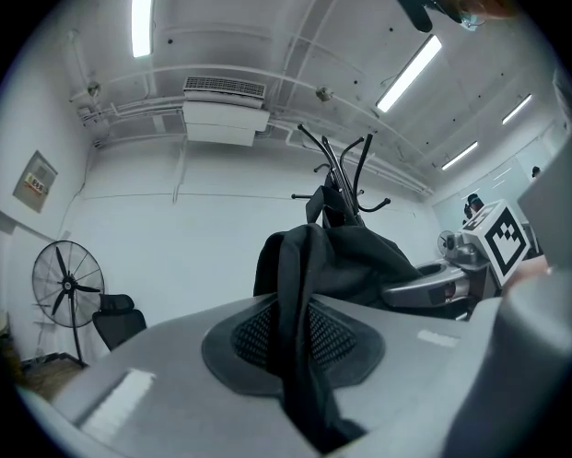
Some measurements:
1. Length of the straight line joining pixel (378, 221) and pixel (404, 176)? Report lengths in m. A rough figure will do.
1.3
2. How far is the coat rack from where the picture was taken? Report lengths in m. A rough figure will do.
0.4
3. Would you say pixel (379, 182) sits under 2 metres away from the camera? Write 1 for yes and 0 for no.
0
